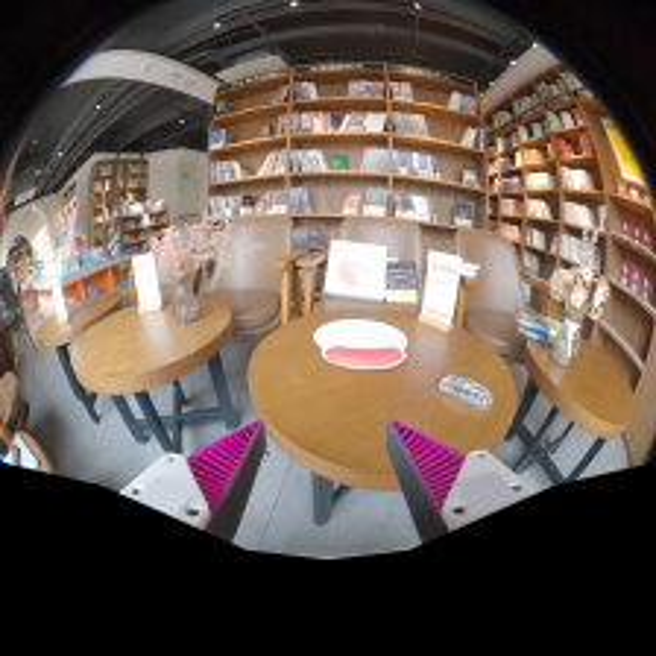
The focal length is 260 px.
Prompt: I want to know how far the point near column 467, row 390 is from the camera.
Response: about 43.1 cm

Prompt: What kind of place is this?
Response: A bookstore or library seating area

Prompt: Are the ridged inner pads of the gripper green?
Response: No, they're magenta.

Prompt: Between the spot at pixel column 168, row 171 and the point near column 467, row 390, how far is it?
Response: about 717.2 cm

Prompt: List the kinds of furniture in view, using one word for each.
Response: Tables, chairs, bookshelves

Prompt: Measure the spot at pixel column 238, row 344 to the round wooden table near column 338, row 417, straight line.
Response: about 142.8 cm

